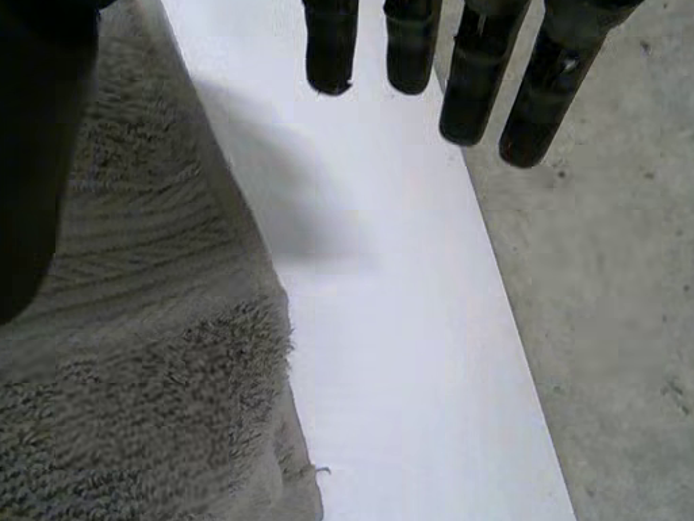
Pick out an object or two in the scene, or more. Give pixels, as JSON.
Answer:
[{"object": "towel", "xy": [85, 449]}]

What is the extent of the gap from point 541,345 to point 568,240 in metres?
0.10

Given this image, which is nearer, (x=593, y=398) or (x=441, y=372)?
(x=441, y=372)

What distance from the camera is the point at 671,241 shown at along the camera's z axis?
45.4cm

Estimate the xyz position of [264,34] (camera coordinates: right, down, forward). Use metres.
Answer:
(-0.043, -0.118, 0.276)

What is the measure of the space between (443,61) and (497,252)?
194 mm

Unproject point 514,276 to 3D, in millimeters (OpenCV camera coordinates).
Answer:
(158, 16, 516)

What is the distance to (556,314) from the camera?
50.0 centimetres

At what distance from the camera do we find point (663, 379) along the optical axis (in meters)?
0.46

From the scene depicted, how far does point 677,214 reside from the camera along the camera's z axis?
0.45 meters

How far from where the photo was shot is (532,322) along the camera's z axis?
20.08 inches

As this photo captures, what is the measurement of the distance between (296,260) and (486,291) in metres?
0.26

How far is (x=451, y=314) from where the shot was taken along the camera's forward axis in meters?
0.38

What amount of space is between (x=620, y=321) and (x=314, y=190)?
1.098 feet

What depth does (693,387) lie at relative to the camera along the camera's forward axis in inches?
17.79

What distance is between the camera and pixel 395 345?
0.30 m

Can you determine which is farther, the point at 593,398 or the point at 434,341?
the point at 593,398

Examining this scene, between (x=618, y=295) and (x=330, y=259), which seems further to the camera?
(x=618, y=295)
